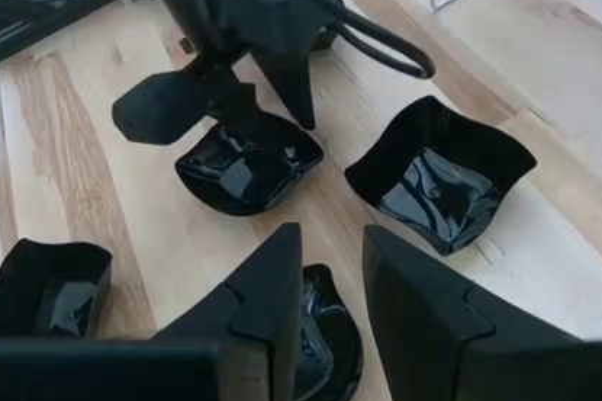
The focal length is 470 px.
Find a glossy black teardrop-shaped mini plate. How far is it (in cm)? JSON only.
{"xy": [443, 166], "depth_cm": 31.3}
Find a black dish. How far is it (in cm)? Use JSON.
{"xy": [50, 285], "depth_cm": 32.7}
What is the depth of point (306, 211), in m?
0.328
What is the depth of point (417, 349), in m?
0.074
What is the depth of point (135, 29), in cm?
48.6
